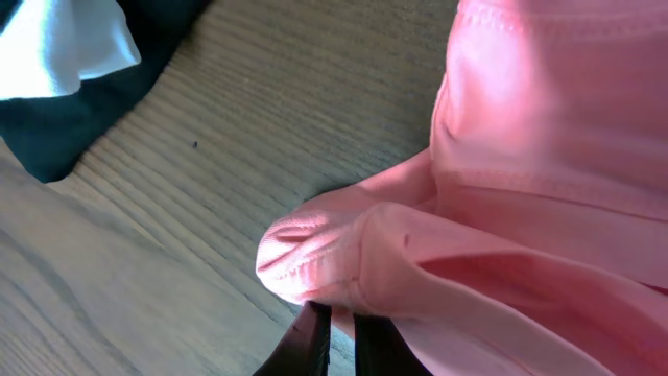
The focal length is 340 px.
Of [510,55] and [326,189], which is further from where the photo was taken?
[326,189]

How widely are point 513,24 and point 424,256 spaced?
64 mm

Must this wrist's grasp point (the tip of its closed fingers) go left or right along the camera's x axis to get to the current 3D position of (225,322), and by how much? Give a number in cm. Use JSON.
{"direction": "left", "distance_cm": 4.6}

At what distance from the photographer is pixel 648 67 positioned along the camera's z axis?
0.266 feet

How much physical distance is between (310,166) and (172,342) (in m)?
0.106

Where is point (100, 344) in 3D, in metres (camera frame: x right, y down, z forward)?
(-0.121, 0.079, 0.171)

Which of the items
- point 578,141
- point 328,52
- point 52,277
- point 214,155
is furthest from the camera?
point 52,277

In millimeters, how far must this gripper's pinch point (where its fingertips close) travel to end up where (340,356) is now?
39

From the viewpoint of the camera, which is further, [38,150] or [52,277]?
[52,277]

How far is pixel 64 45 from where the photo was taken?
98 mm

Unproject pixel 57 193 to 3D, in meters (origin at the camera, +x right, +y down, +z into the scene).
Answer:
(-0.147, 0.003, 0.177)

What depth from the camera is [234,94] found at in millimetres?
133

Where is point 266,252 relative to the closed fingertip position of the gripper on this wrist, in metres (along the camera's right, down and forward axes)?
(-0.024, -0.011, 0.026)

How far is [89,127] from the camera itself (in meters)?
0.151

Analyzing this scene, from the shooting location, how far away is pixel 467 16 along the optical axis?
90mm

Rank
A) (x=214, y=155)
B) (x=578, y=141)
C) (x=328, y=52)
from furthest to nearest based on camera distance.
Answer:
(x=214, y=155)
(x=328, y=52)
(x=578, y=141)

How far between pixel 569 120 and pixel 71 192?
0.215 metres

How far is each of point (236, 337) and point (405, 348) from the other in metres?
0.100

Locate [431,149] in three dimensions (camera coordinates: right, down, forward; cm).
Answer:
(2.7, -1.1, 9.9)

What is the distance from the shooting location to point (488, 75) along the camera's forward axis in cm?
8.9

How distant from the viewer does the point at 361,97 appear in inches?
4.52

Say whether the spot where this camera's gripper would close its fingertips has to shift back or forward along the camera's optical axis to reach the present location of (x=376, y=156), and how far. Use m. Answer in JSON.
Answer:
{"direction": "forward", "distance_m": 0.019}

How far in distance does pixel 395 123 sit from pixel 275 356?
0.257ft

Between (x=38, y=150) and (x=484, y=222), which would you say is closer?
(x=484, y=222)

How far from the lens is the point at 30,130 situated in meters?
0.142

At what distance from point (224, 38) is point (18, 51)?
63mm

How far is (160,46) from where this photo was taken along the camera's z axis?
0.435ft
